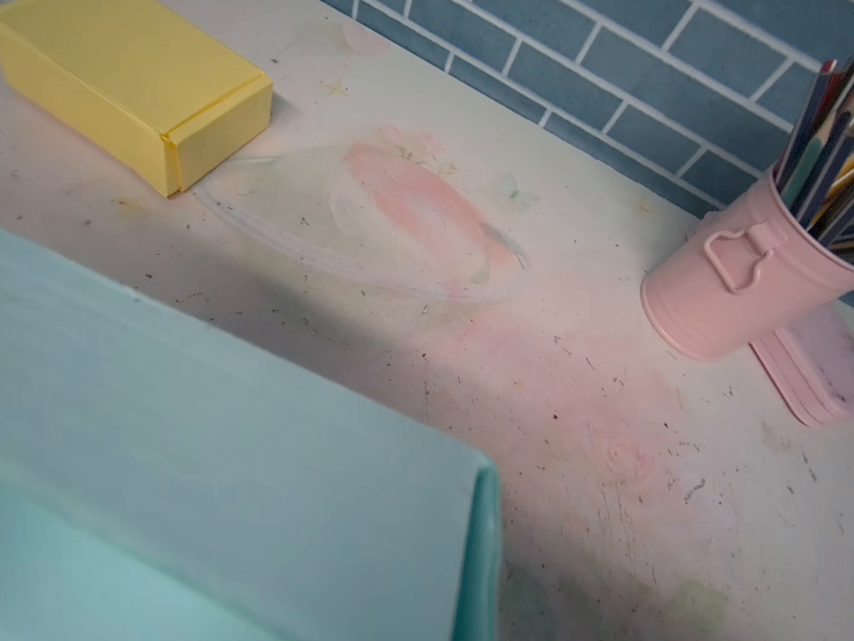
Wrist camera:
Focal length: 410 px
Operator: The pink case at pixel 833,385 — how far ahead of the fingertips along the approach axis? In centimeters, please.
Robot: Approx. 22.9 centimeters
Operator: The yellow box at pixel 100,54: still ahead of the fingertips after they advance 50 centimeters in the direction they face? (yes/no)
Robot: No
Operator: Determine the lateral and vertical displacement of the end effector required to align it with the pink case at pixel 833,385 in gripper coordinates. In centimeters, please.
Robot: 37.1 centimeters right, 8.0 centimeters down
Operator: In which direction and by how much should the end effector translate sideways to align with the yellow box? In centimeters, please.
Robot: 18.9 centimeters left
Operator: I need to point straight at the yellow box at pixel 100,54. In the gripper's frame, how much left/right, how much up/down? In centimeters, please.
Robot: 18.9 centimeters left, 13.5 centimeters up
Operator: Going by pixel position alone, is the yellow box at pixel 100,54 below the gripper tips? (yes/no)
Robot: No
